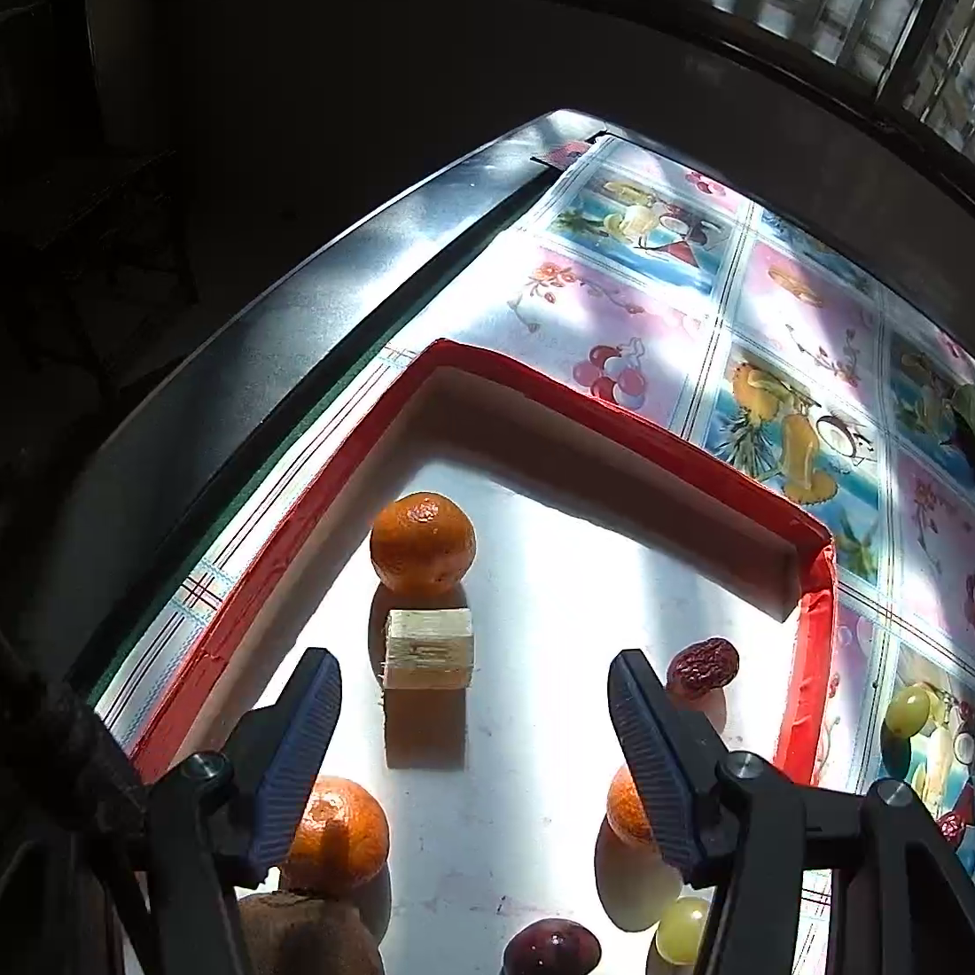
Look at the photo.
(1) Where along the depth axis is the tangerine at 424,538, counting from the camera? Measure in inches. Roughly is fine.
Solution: Roughly 7in from the viewpoint.
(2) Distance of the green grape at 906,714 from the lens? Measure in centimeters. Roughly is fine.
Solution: Estimated at 18cm.
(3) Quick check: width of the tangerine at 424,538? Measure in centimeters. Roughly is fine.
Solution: Around 3cm, I'd say.
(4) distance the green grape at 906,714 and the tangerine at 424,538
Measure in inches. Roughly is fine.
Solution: 9in
